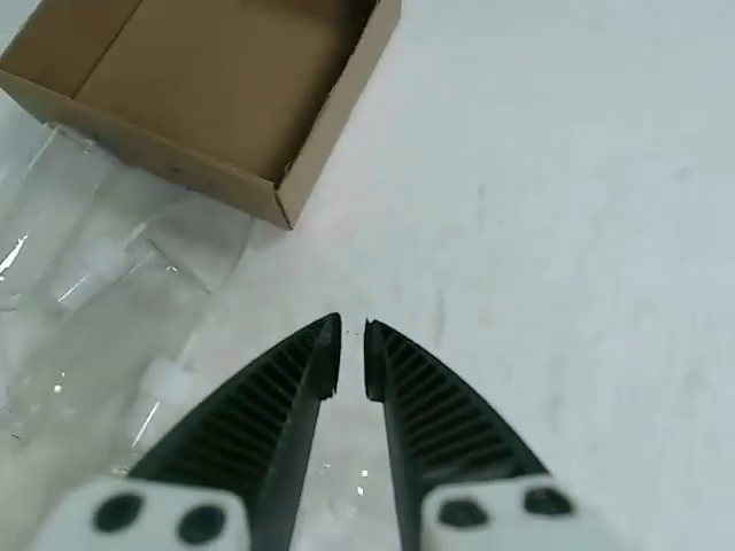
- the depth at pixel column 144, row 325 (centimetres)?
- 27.4 cm.
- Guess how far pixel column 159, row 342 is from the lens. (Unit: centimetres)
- 27.1 cm.
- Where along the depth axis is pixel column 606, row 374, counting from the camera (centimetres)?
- 26.2 cm.
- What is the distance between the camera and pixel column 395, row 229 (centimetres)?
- 28.5 cm.
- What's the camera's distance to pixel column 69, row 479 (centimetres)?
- 25.2 cm.
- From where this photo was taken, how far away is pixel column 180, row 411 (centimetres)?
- 26.2 cm.
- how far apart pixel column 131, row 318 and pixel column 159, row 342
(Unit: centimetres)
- 2.1 cm.
